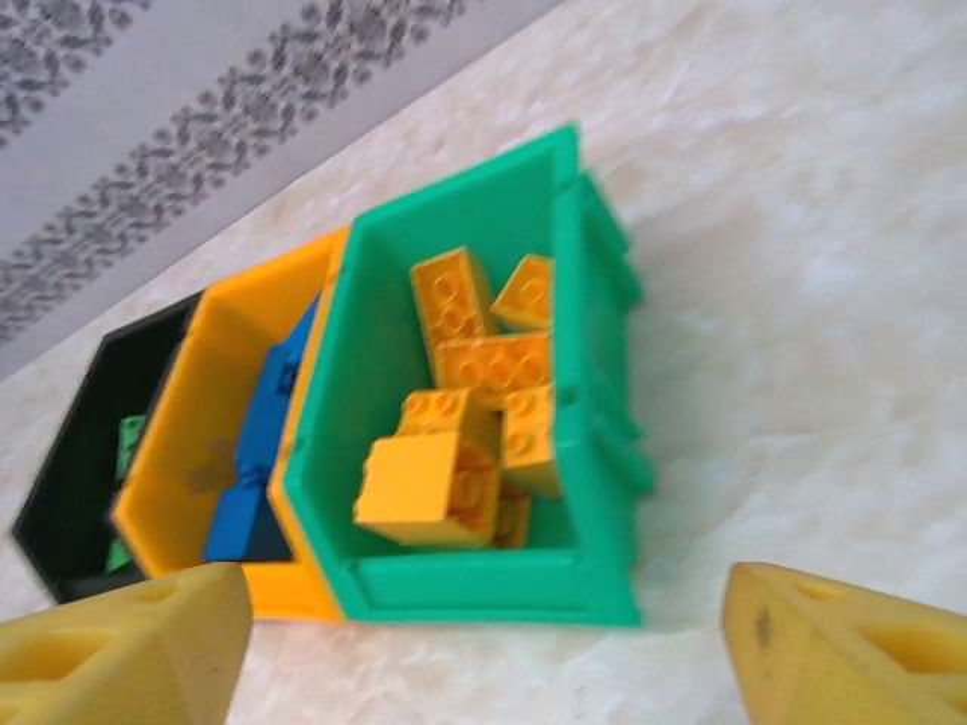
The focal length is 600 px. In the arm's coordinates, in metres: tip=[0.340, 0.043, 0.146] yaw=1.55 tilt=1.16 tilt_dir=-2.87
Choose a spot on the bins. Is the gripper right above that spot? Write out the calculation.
Bins: pixel (484, 612)
Where the gripper would land: (720, 689)
Error right in the image ≈ -0.067 m
Error up in the image ≈ 0.026 m
Image right, in the arm's axes = (cos(yaw), sin(yaw)) = (cos(1.55), sin(1.55)) = (0.021, 1.000)
Image up, in the arm's axes = (-sin(yaw), cos(yaw)) = (-1.000, 0.021)
Move = error right × image right + error up × image up = -0.067 × (0.021, 1.000) + 0.026 × (-1.000, 0.021) = (-0.027, -0.066) m
New position = tip + move = (0.340, 0.043) + (-0.027, -0.066) = (0.313, -0.023) m
Length of the move = √((-0.027)² + (-0.066)²) = 0.071 m
Lined up (within 0.02 m)? 0.071 ≥ 0.02, so no
